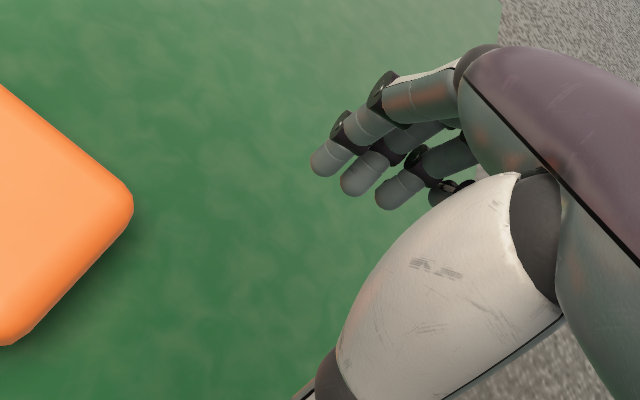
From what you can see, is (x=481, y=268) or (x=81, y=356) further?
(x=81, y=356)

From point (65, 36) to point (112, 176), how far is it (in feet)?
0.73

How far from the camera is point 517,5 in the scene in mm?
1373

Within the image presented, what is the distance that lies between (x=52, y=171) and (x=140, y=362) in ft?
0.66

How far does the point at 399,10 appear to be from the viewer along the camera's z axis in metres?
1.02

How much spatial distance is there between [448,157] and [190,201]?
0.44m

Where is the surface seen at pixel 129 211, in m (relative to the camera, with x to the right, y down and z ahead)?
(-0.181, 0.011, 0.481)

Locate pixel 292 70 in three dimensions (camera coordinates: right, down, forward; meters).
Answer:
(-0.042, -0.199, 0.778)

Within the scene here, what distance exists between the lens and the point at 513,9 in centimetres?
134.8

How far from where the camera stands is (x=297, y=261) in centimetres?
64.6

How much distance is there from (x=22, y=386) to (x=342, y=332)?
0.44 metres

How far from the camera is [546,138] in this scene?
8.5 centimetres

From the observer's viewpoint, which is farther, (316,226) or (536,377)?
(536,377)

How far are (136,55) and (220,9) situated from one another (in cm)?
17.0

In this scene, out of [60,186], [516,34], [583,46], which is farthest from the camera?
[583,46]

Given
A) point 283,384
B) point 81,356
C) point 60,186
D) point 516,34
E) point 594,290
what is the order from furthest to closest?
1. point 516,34
2. point 283,384
3. point 81,356
4. point 60,186
5. point 594,290

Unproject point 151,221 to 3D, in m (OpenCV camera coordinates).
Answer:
(-0.186, 0.024, 0.559)

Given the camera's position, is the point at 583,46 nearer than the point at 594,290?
No

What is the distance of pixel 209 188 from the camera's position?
61.6cm

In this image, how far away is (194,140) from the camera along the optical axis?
2.070ft

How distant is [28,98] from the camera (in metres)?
0.54

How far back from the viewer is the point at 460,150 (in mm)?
196

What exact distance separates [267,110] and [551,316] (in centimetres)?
66.3
